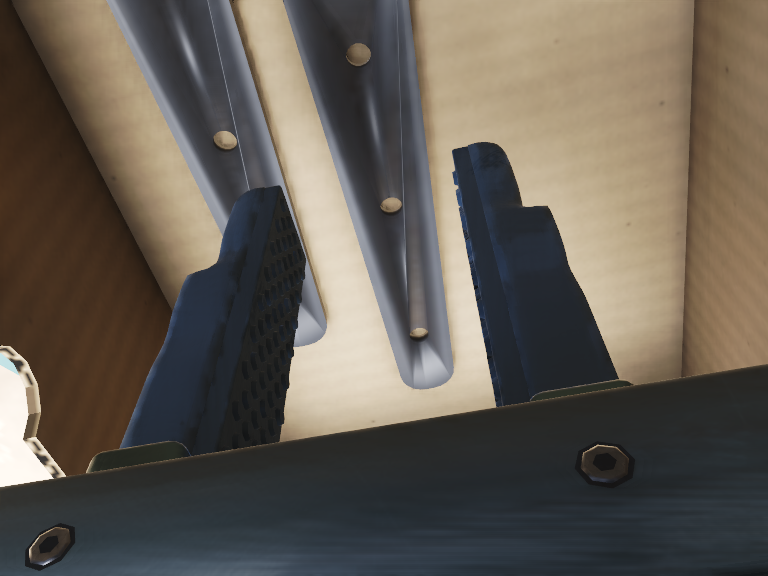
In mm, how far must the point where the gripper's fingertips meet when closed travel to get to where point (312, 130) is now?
53

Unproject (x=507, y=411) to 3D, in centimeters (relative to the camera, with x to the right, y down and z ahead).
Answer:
(1.2, 1.2, 6.6)

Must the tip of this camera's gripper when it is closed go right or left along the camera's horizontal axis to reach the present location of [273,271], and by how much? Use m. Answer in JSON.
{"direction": "left", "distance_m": 0.018}

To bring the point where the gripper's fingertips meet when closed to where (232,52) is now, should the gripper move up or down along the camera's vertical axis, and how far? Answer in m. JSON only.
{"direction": "up", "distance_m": 0.042}

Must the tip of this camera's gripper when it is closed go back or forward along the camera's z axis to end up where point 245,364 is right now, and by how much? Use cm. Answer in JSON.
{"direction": "back", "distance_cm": 4.8}

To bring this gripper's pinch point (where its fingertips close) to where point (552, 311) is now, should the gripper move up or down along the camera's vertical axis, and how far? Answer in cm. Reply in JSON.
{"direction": "down", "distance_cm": 2.1}

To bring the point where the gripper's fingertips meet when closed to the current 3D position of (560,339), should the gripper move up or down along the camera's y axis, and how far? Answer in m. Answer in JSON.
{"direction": "down", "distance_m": 0.024}

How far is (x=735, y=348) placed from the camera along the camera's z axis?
0.669 feet

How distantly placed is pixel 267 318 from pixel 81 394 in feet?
0.22

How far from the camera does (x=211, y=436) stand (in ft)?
0.30

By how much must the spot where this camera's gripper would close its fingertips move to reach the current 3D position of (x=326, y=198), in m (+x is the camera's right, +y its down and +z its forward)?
(-0.015, -0.009, 0.055)

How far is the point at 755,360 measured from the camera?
192 millimetres

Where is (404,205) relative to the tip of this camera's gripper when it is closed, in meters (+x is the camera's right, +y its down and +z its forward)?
(0.008, -0.007, 0.053)

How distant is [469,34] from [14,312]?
0.13 meters

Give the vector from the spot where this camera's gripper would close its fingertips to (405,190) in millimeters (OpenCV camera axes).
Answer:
(8, -10, 51)

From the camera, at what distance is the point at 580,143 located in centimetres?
20.2

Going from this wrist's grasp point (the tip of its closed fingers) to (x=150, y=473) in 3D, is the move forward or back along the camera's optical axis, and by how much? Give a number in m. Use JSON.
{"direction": "back", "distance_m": 0.082}

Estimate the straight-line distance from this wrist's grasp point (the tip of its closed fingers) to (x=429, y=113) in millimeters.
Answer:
54

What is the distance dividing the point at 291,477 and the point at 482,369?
0.19m

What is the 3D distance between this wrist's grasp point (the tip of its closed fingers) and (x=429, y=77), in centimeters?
5.4
